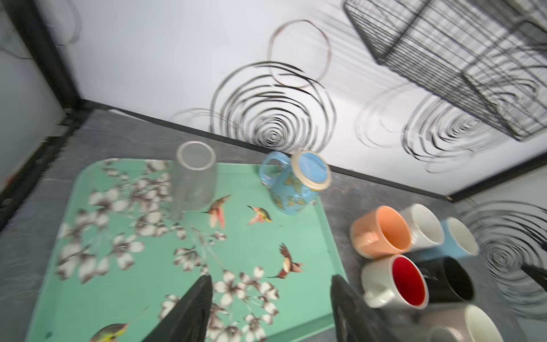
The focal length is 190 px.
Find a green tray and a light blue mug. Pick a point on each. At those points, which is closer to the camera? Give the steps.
Green tray: at (120, 200), depth ≈ 31.5 cm
Light blue mug: at (460, 246), depth ≈ 42.6 cm
Comparison: 31.5 < 42.6
Answer: green tray
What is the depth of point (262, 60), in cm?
37.2
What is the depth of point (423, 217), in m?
0.467
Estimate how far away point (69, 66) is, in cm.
36.6
